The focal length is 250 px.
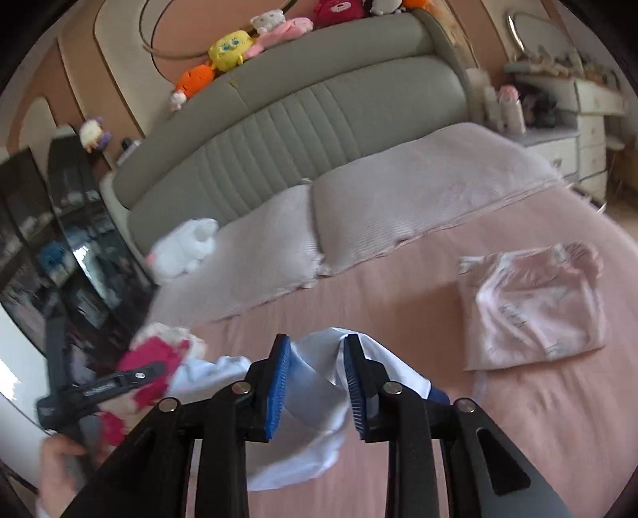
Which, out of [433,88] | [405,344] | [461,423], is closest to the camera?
[461,423]

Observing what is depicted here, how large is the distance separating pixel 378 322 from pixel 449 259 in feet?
0.57

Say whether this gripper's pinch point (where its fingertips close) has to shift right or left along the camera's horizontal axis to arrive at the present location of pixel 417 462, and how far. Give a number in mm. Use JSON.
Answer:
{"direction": "right", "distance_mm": 23}

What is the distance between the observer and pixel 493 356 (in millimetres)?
224

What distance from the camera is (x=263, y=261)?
0.55m

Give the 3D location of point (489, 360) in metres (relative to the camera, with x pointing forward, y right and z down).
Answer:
(0.227, 0.201, 0.100)

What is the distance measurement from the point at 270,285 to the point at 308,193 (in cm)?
33.1

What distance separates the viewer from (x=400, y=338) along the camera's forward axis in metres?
0.33

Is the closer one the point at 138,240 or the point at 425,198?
the point at 425,198

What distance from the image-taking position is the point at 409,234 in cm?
47.7

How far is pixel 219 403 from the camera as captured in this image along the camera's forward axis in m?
0.07

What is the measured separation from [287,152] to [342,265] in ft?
1.52

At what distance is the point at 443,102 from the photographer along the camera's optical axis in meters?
0.60

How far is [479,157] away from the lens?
469 mm

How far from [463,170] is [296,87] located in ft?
1.94

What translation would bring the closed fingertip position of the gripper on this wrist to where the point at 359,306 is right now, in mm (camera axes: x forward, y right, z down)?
(277, 67, 15)

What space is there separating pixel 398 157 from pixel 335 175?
0.19 m

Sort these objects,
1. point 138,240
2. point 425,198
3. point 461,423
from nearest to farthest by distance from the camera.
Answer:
point 461,423
point 425,198
point 138,240

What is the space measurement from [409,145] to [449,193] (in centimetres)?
27.5

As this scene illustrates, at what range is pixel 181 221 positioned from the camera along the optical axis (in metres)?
0.84

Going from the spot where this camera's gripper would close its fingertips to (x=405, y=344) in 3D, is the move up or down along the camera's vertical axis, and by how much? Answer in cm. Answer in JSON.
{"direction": "down", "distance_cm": 5.9}

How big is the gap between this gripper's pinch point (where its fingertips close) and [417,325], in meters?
0.25

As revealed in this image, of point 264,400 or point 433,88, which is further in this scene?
point 433,88

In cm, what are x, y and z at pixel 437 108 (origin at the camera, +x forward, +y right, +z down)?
(61.7, 39.9, -56.6)

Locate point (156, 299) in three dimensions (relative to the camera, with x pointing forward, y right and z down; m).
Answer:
(0.706, -0.553, 0.080)

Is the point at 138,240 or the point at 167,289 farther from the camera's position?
the point at 138,240

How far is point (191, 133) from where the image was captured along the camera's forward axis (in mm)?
710
